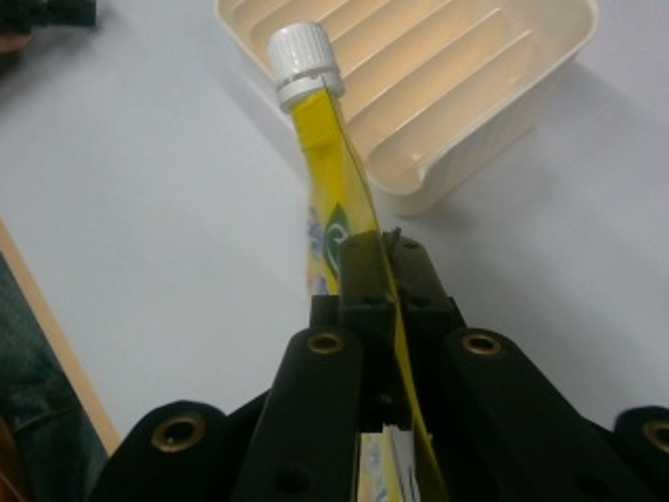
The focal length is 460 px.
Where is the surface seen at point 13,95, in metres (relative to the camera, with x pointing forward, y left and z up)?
(0.405, 0.290, 0.141)

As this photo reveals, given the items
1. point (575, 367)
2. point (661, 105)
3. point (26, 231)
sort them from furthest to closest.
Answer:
point (26, 231)
point (661, 105)
point (575, 367)

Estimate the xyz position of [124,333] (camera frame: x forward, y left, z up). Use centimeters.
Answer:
(31.1, 14.5, -5.7)

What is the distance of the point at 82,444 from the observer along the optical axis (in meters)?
0.382

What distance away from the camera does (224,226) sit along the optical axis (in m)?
0.326

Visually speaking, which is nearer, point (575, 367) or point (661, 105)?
point (575, 367)

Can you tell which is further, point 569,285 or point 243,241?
point 243,241

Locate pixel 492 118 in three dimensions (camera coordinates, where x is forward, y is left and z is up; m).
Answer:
(0.235, -0.082, 0.069)

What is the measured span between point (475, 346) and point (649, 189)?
11.15 inches

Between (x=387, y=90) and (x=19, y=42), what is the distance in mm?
327

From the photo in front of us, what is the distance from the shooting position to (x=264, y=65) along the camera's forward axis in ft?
1.010

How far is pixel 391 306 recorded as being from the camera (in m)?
0.080

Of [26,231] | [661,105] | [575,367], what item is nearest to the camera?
[575,367]

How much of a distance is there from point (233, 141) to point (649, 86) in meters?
0.298

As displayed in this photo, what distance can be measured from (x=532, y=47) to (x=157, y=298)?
292 millimetres

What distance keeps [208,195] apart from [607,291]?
273 mm

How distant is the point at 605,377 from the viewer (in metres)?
0.257

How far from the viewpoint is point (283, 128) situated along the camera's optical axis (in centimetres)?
34.6

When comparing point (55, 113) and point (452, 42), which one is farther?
point (55, 113)

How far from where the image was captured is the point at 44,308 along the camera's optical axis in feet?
1.087

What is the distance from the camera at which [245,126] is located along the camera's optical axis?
352mm

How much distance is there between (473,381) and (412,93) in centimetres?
28.2

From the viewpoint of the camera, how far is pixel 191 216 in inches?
13.13
